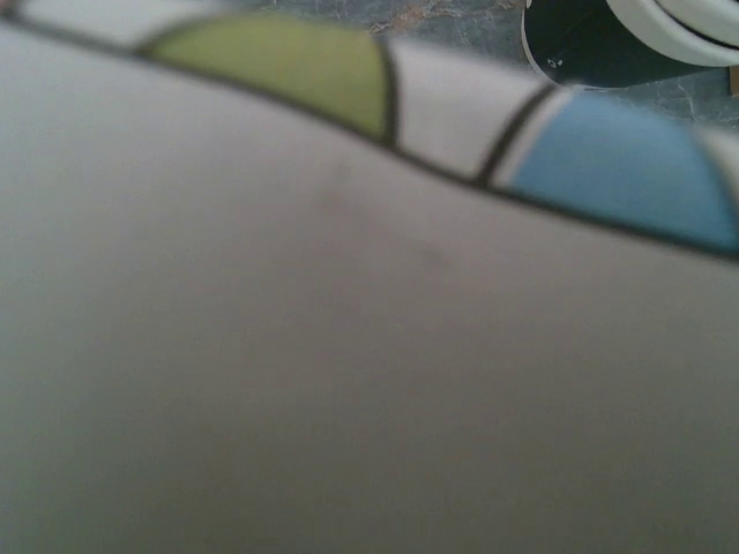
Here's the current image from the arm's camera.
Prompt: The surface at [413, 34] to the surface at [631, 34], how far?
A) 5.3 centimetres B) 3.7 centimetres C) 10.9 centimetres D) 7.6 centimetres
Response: C)

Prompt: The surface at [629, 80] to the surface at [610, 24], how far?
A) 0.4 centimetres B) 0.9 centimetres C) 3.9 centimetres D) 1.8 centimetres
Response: C)

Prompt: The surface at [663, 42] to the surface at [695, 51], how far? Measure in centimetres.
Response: 0.8 centimetres.

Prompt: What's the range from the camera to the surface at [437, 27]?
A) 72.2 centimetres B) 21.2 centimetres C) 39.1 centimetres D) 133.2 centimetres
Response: B)

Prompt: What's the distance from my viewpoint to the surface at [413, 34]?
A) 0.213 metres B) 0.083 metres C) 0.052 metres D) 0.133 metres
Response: A)

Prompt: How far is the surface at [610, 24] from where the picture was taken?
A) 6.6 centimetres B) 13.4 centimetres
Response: B)

